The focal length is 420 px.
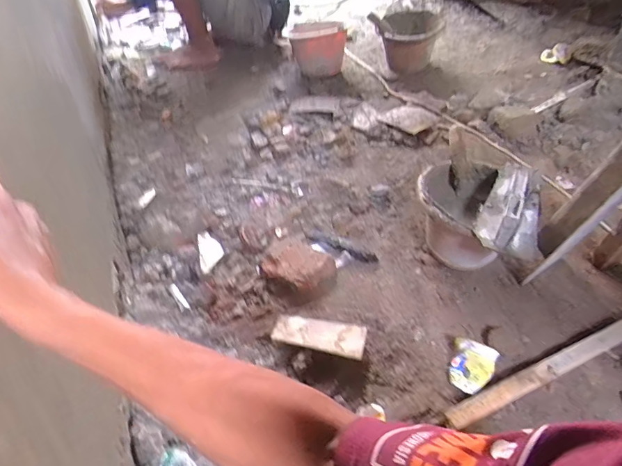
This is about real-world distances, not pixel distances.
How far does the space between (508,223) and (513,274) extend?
0.805 ft

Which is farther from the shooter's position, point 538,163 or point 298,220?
point 538,163

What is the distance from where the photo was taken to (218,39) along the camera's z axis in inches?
71.91

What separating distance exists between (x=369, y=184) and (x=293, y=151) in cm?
29.9

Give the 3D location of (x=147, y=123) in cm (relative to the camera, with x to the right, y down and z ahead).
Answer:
(-57.2, -38.3, 147.7)

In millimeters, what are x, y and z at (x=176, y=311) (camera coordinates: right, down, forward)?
(-295, 173, 926)

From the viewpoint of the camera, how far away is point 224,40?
1812 millimetres

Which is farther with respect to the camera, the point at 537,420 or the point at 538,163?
the point at 538,163

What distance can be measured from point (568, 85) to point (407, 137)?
2.457 feet

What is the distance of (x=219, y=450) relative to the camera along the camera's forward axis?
0.299 m

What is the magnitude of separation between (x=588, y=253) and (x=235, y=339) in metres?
0.847

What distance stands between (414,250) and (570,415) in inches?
18.10

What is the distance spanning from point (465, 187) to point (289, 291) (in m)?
0.499

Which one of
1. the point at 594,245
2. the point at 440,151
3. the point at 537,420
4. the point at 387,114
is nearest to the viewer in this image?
the point at 537,420

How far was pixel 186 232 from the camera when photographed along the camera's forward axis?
1125 mm

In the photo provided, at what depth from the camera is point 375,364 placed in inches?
33.19

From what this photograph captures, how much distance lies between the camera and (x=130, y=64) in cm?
185.0

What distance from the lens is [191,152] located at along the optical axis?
1.370 meters

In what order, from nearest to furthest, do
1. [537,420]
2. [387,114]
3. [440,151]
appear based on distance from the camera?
[537,420], [440,151], [387,114]

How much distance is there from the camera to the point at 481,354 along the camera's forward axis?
0.792 metres

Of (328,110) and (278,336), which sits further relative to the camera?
(328,110)

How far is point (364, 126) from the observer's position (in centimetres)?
145.1

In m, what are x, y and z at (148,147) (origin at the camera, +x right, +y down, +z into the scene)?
(-0.529, -0.278, 1.378)
